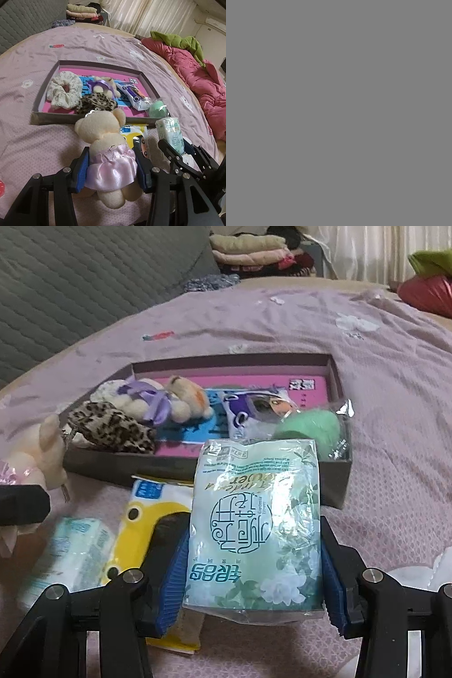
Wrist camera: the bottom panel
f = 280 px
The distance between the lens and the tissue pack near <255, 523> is 10.3 cm.
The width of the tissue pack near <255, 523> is 5.1 cm.
